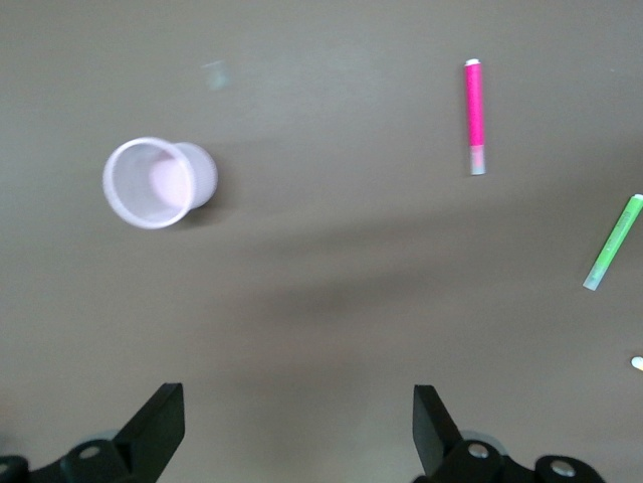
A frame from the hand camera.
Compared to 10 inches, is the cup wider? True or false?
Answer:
False
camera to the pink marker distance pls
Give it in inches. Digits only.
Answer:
17.0
